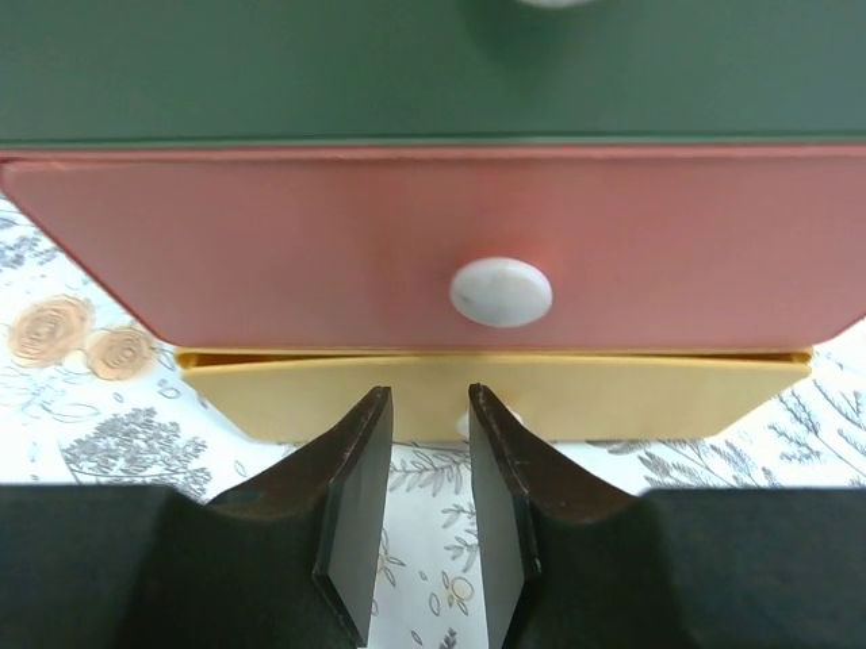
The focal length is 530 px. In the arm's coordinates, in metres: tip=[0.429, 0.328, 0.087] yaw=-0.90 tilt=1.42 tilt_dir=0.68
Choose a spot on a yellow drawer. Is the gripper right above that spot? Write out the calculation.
Yellow drawer: pixel (566, 398)
Where the gripper would land: (434, 472)
Offset right in the image ≈ 0.044 m
Offset up in the image ≈ 0.010 m
Image right, in the arm's axes = (cos(yaw), sin(yaw)) = (cos(-0.90), sin(-0.90)) = (0.622, -0.783)
Image up, in the arm's axes = (-sin(yaw), cos(yaw)) = (0.783, 0.622)
Move = offset right × image right + offset up × image up = 0.044 × (0.622, -0.783) + 0.010 × (0.783, 0.622) = (0.035, -0.028) m
New position = tip + move = (0.429, 0.328) + (0.035, -0.028) = (0.464, 0.300) m
Length of the move = √(0.035² + (-0.028)²) = 0.045 m
Lined up (within 0.02 m)? 0.045 ≥ 0.02, so no
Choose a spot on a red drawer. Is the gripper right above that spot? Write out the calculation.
Red drawer: pixel (684, 249)
Where the gripper would land: (434, 472)
Offset right in the image ≈ 0.051 m
Offset up in the image ≈ 0.004 m
Image right, in the arm's axes = (cos(yaw), sin(yaw)) = (cos(-0.90), sin(-0.90)) = (0.622, -0.783)
Image up, in the arm's axes = (-sin(yaw), cos(yaw)) = (0.783, 0.622)
Move = offset right × image right + offset up × image up = 0.051 × (0.622, -0.783) + 0.004 × (0.783, 0.622) = (0.035, -0.037) m
New position = tip + move = (0.429, 0.328) + (0.035, -0.037) = (0.464, 0.291) m
Length of the move = √(0.035² + (-0.037)²) = 0.051 m
Lined up (within 0.02 m)? 0.051 ≥ 0.02, so no
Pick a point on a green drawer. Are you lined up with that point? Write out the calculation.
Green drawer: pixel (98, 73)
Where the gripper would land: (434, 472)
Offset right in the image ≈ -0.053 m
Offset up in the image ≈ 0.022 m
Image right, in the arm's axes = (cos(yaw), sin(yaw)) = (cos(-0.90), sin(-0.90)) = (0.622, -0.783)
Image up, in the arm's axes = (-sin(yaw), cos(yaw)) = (0.783, 0.622)
Move = offset right × image right + offset up × image up = -0.053 × (0.622, -0.783) + 0.022 × (0.783, 0.622) = (-0.016, 0.055) m
New position = tip + move = (0.429, 0.328) + (-0.016, 0.055) = (0.413, 0.383) m
Length of the move = √((-0.016)² + 0.055²) = 0.057 m
Lined up (within 0.02 m)? 0.057 ≥ 0.02, so no
